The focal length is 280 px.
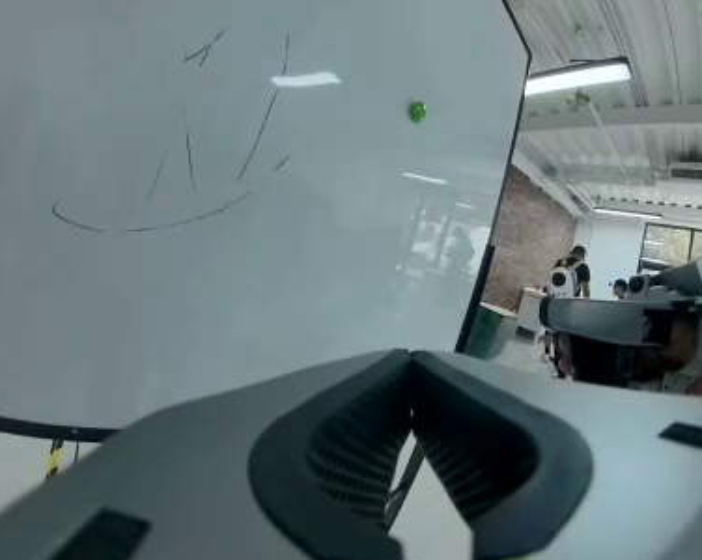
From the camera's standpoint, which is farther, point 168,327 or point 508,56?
point 508,56

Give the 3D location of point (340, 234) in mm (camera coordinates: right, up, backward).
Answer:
(-14, 58, -365)

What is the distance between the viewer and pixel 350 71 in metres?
0.282

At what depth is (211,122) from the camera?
226 mm

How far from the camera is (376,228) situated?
0.400m

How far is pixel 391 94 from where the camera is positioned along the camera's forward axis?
32.9cm

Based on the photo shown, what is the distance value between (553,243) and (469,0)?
5.235m

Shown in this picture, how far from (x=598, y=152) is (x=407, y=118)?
4.060 meters

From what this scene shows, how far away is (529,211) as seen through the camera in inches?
142.45

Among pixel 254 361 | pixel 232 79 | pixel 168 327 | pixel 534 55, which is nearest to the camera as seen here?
pixel 232 79

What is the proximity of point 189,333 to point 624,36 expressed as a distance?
280.3cm

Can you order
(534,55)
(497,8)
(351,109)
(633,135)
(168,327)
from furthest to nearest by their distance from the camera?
(633,135) > (534,55) > (497,8) > (351,109) > (168,327)

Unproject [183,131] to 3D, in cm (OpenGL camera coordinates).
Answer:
(-15.3, 11.9, -21.5)

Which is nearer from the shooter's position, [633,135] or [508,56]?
[508,56]

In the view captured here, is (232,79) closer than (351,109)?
Yes

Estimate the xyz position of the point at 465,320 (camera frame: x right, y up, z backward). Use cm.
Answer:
(28.4, -11.1, -68.6)

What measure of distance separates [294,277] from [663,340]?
0.365 metres

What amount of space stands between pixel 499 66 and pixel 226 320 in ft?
2.359

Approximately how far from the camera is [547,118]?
93.14 inches

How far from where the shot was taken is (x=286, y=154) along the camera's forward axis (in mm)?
281

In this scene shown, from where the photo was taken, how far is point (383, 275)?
1.453 feet

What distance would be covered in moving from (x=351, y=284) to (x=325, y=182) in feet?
0.498

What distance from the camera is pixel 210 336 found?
0.302 metres
